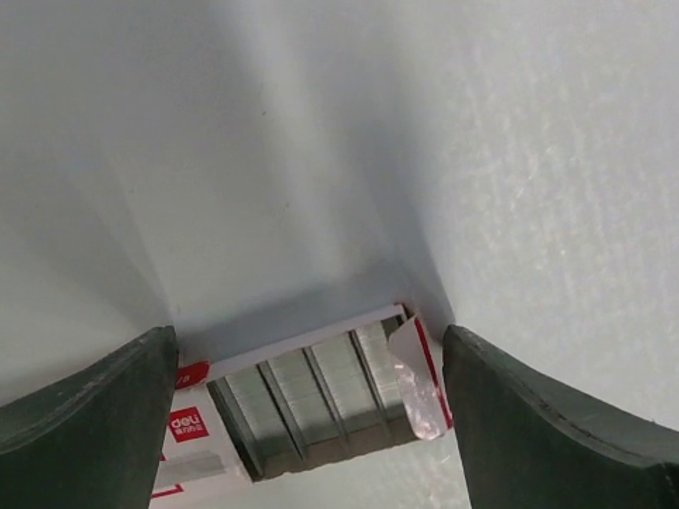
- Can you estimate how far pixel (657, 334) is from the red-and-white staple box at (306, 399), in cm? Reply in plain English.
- The real-world distance between the red-and-white staple box at (306, 399) and pixel (657, 334) is approximately 9.8 cm.
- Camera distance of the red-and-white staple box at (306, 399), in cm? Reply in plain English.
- In camera coordinates, the red-and-white staple box at (306, 399) has a depth of 15.7 cm.
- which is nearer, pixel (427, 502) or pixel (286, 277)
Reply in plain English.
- Of the two, pixel (427, 502) and pixel (286, 277), the one nearest the camera is pixel (286, 277).
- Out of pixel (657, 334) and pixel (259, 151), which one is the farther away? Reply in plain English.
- Between pixel (657, 334) and pixel (259, 151), the one lying at greater depth is pixel (657, 334).
